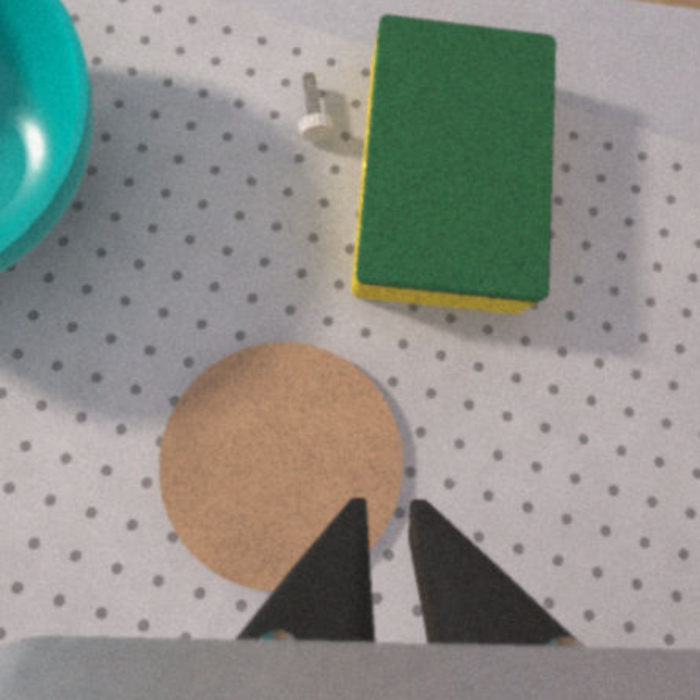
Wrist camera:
Q1. What's the depth of the bolt seen at (x=316, y=121) in this frame, in cm? Reply in plain English.
A1. That's 24.3 cm.

Q2. Tell me the distance from the viewpoint to the coaster seen at (x=275, y=459). (in cm) Reply in plain English.
A2. Maybe 23.3 cm.

Q3. Report the depth value at the sponge seen at (x=457, y=167). (in cm) Reply in plain English.
A3. It's 22.8 cm away.

Q4. Depth of the surface at (x=452, y=72) from the viewer, in cm? Reply in plain English.
A4. The depth is 23.3 cm.

Q5. I'd like to know the distance between the coaster seen at (x=275, y=459) and the sponge seen at (x=457, y=167). (in cm) Reply in plain English.
A5. I get 13.5 cm.

Q6. What's the range from the camera to the surface at (x=696, y=350), in cm? Reply in plain English.
A6. It's about 25.7 cm away.

